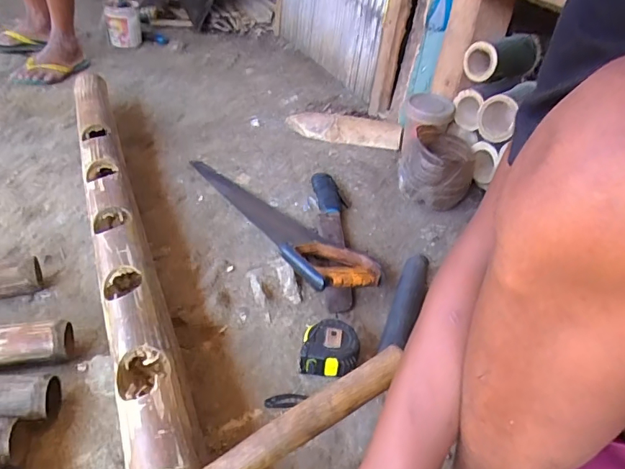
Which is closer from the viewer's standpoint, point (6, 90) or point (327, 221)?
point (327, 221)

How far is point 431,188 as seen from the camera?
0.961 m

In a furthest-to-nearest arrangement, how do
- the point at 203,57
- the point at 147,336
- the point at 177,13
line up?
the point at 177,13
the point at 203,57
the point at 147,336

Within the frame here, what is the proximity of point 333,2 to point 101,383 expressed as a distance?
135.9 cm

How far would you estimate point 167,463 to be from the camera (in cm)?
44.6

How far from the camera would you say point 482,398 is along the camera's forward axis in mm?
292

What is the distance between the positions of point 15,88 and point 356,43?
97.9cm

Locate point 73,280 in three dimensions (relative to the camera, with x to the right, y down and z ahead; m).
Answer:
(-0.383, 0.073, 0.756)

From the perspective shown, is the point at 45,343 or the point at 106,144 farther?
the point at 106,144

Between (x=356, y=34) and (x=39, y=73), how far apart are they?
92.4 centimetres

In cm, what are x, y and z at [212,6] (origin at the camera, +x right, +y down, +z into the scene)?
(-42.1, -96.2, 198.8)

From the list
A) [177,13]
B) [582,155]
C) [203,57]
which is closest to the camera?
[582,155]

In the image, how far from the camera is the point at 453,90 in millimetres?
1161

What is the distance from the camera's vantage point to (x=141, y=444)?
46.1 centimetres

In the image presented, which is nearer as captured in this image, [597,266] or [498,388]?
[597,266]

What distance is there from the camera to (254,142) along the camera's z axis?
3.820ft

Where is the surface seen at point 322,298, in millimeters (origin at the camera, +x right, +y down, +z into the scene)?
(16, 104, 757)

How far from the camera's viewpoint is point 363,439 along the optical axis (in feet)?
1.902

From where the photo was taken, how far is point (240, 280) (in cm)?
77.3

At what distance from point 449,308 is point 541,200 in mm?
185

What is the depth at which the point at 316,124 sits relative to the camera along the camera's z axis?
1190mm

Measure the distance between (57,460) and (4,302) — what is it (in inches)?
11.30

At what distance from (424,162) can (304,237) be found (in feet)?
1.008
